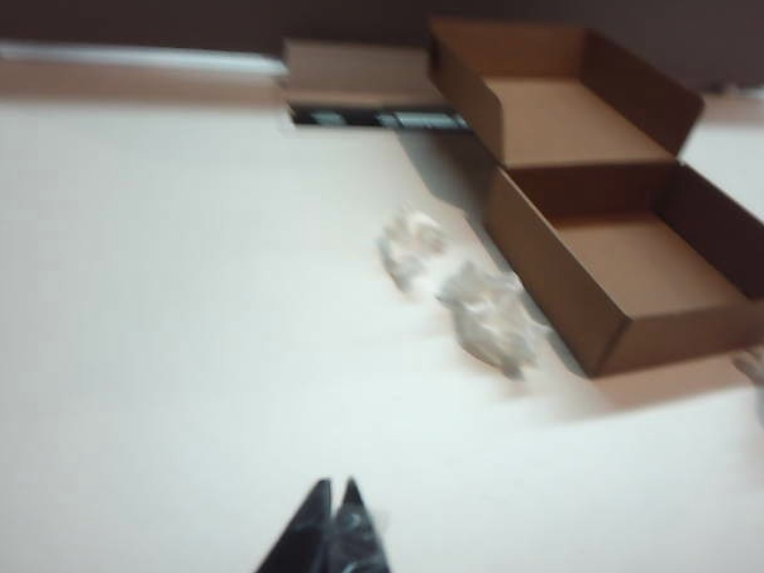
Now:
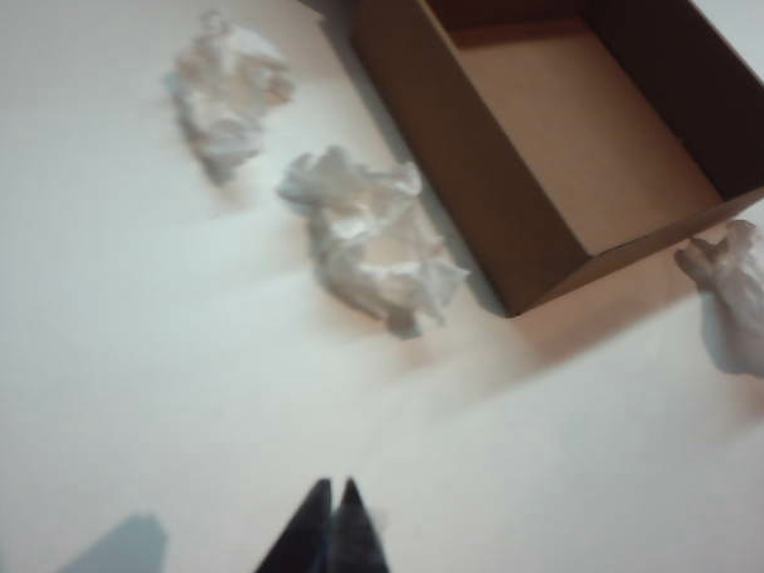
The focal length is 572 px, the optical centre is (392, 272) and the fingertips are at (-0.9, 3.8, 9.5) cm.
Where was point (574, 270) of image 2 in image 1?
[622, 330]
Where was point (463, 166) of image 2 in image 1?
[552, 282]
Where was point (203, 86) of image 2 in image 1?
[396, 240]
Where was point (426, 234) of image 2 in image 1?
[528, 319]
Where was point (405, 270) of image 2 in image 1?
[512, 331]
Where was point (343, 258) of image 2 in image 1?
[471, 321]
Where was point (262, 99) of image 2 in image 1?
[429, 249]
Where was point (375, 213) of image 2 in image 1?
[493, 301]
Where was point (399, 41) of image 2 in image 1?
[511, 217]
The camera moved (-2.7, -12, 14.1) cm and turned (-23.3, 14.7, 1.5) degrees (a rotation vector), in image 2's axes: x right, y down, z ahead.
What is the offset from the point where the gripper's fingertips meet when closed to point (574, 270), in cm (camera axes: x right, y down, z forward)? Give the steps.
In image 1: (622, 330)
Lens distortion: small
With the camera's turn undone = (622, 330) rotated by (23.3, -14.7, -1.5) degrees = (467, 90)
Shift in y = 90 - 270 = -180 px
Pixels from centre = 90 - 272 = -182 px
Depth = (focal length · move down - pixels from centre · move ahead) / shift = (572 · (-12) - (-182) · 14.1) / (-180) = (-6864 - (-2566.2)) / (-180) = -4297.8 / (-180) = 23.9 cm
Right of the camera = (x - centre x) · depth / focal length = (574 - 392) · 23.9 / 572 = 7.6 cm
Down from the camera = (y - centre y) · depth / focal length = (270 - 272) · 23.9 / 572 = -0.1 cm
Offset = (right, down, depth) - fingertips = (7.6, -0.1, 23.9) - (-0.9, 3.8, 9.5) = (8.5, -3.9, 14.4) cm
Would the fingertips close on that exact spot? no
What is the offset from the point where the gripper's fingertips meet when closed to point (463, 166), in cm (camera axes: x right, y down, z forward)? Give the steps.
In image 1: (552, 282)
Lens distortion: small
With the camera's turn undone = (552, 282) rotated by (23.3, -14.7, -1.5) degrees = (403, 38)
Shift in y = 38 - 166 = -128 px
Pixels from centre = 38 - 272 = -234 px
Depth = (focal length · move down - pixels from centre · move ahead) / shift = (572 · (-12) - (-234) · 14.1) / (-128) = (-6864 - (-3299.4)) / (-128) = -3564.6 / (-128) = 27.8 cm
Right of the camera = (x - centre x) · depth / focal length = (463 - 392) · 27.8 / 572 = 3.5 cm
Down from the camera = (y - centre y) · depth / focal length = (166 - 272) · 27.8 / 572 = -5.2 cm
Offset = (right, down, depth) - fingertips = (3.5, -5.2, 27.8) - (-0.9, 3.8, 9.5) = (4.4, -9.0, 18.3) cm
Would the fingertips close on that exact spot? no
